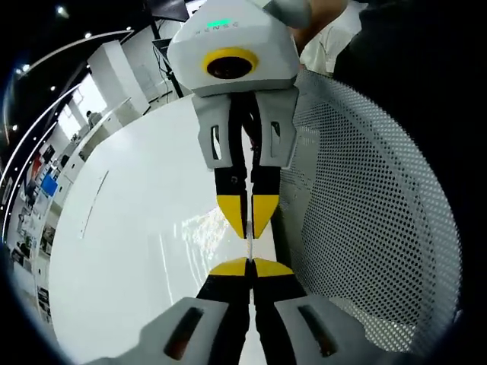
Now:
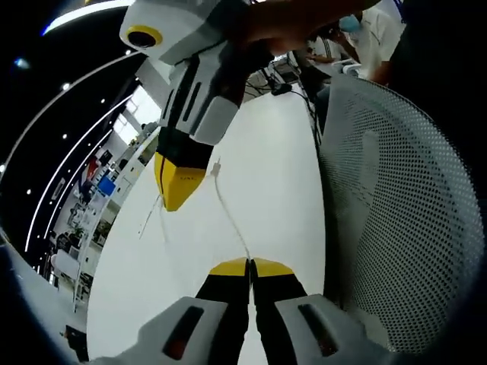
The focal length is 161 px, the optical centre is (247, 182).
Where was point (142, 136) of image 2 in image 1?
[84, 130]
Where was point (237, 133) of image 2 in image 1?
[177, 127]
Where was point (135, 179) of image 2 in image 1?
[75, 176]
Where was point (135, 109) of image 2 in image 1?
[81, 99]
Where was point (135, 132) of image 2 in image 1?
[78, 126]
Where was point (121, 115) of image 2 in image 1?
[66, 106]
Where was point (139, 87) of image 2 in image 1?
[88, 75]
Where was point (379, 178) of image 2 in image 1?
[323, 169]
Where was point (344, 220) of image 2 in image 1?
[287, 210]
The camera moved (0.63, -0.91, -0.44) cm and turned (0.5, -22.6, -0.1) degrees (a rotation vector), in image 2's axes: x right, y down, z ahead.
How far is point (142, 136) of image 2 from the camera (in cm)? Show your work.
In image 1: (84, 130)
Lens distortion: too large to triangulate
Depth: about 408.9 cm
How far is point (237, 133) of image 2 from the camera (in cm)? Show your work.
In image 1: (177, 127)
Lens distortion: too large to triangulate
Depth: about 56.6 cm
